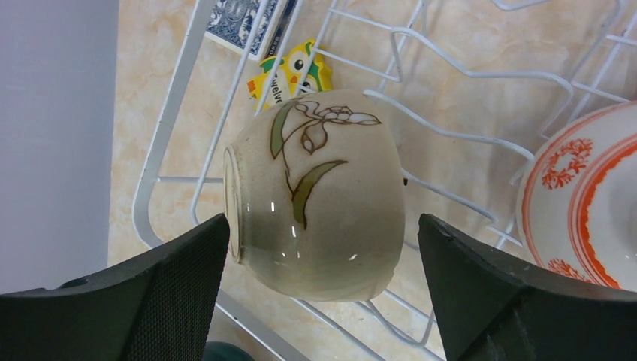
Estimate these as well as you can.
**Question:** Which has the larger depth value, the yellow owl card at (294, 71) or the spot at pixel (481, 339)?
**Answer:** The yellow owl card at (294, 71)

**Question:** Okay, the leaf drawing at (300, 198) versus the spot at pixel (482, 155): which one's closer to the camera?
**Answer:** The leaf drawing at (300, 198)

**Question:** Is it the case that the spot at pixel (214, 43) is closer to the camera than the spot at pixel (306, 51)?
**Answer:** No

